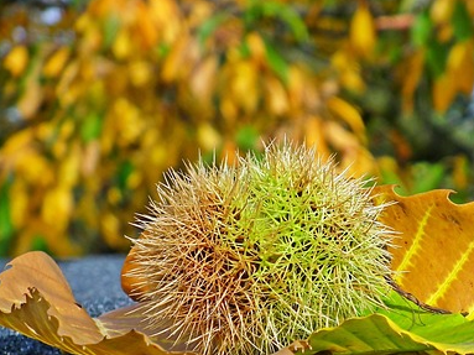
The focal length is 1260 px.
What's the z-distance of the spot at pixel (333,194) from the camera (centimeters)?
30.7 centimeters
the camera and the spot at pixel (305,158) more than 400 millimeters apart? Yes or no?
no
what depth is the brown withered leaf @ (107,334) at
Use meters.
0.315 meters
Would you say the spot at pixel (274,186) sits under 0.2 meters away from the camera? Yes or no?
no
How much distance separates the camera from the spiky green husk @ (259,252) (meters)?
0.299 meters
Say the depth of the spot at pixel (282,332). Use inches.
11.9 inches
